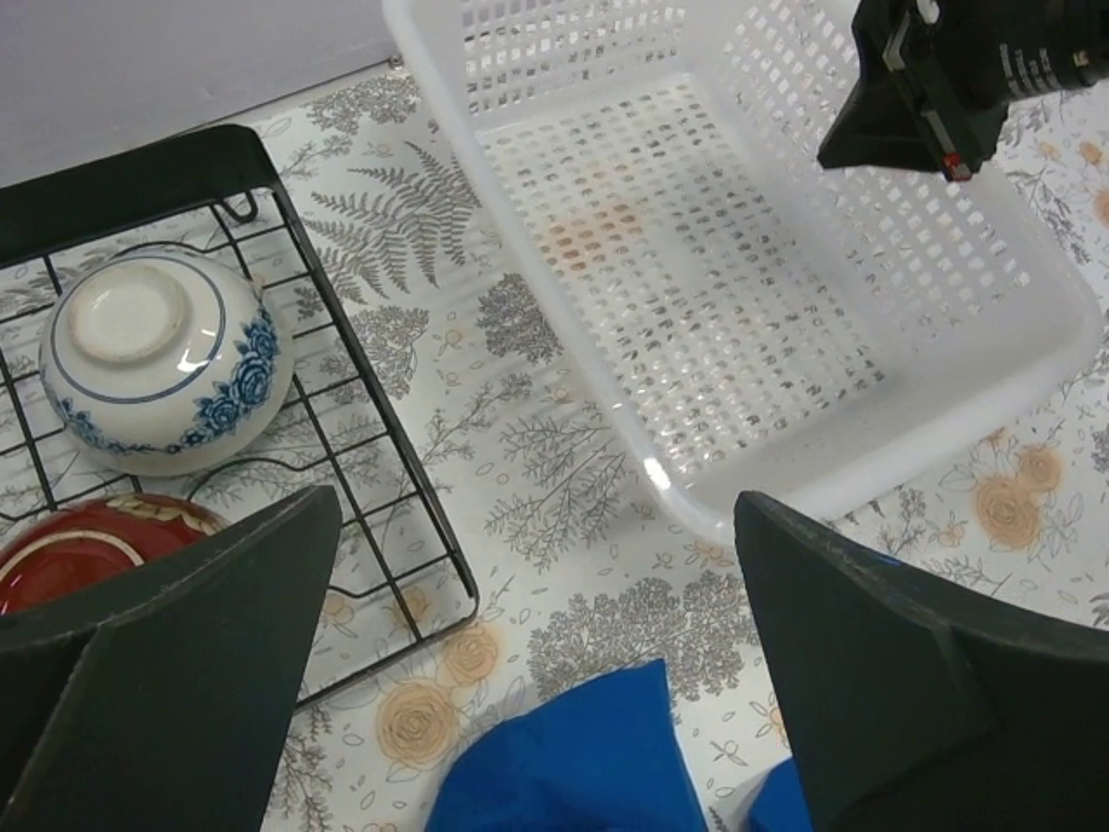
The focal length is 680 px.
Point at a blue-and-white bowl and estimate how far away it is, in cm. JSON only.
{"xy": [167, 363], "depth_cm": 29.9}
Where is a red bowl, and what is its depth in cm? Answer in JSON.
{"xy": [90, 541], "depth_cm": 25.8}
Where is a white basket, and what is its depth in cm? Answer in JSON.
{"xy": [791, 330], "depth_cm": 43.5}
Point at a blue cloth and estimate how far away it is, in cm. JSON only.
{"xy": [591, 761], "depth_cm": 29.5}
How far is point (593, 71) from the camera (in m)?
0.476
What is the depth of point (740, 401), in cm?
41.3
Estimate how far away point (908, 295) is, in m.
0.426
